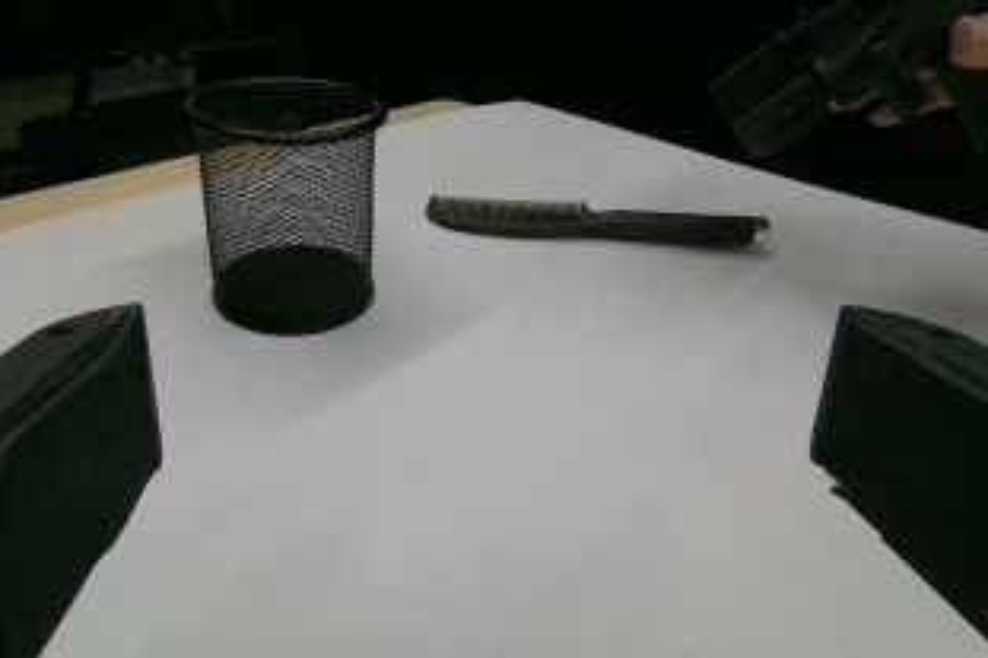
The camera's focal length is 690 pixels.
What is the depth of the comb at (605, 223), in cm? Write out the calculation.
True span: about 21.5 cm
Edge pixels: (426, 213), (766, 232)
Span in the image = sqrt((766 - 426)^2 + (232 - 213)^2) = 341 px
Distance = focal length * true span / span in the image = 690 * 21.5 / 341 = 43.5 cm
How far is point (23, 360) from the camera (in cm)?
7.1
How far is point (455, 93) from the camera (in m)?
1.56
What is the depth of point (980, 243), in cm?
49.0
